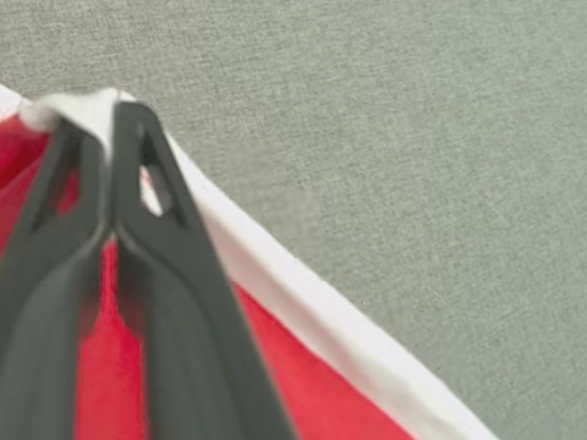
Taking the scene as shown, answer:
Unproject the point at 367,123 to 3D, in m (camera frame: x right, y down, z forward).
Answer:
(0.029, -0.039, 0.299)

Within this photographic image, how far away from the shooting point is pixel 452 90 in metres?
0.343

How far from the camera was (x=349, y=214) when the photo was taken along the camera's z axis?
28.6cm

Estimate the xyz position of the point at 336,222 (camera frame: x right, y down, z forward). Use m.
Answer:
(0.015, 0.000, 0.281)

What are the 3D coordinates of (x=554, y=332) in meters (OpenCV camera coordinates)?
(0.113, 0.048, 0.374)

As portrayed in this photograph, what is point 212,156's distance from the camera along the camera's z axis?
24.3cm

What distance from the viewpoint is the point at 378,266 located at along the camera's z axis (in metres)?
0.294

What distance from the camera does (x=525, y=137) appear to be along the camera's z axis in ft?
1.242

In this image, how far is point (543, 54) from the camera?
1.331 feet

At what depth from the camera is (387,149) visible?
306 mm

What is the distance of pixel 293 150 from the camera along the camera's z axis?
0.269 m

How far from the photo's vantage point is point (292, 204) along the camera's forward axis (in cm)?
26.6

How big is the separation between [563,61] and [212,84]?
0.243 metres
